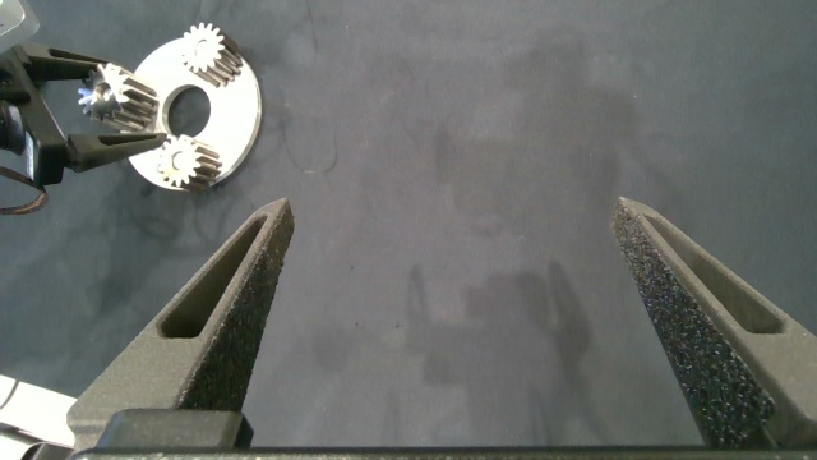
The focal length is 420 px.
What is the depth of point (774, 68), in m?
0.287
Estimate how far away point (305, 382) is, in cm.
33.5
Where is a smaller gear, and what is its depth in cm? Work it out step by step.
Position in the image: (188, 168)
Edges: (177, 185), (199, 142)
Apparent size = √((199 - 177)² + (185 - 142)²) = 48 px
Actual size ≈ 4.0 cm
Distance from the camera = focal length × actual size / apparent size = 420 × 4.0 / 48 = 35.0 cm
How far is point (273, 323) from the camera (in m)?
0.344
